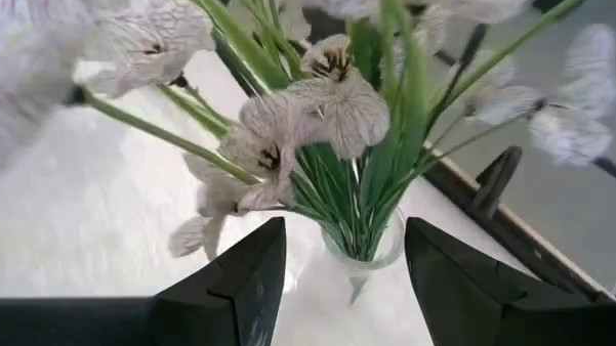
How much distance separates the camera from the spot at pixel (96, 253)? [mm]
Maybe 284 mm.
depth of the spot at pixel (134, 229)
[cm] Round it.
It's about 30 cm away.
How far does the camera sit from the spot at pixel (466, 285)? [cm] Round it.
The depth is 7 cm.
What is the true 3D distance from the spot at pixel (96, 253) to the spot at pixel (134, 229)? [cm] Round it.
Around 3 cm, point to point.
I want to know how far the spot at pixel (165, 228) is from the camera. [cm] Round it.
The depth is 30 cm.
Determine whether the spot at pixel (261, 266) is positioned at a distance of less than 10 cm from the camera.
yes
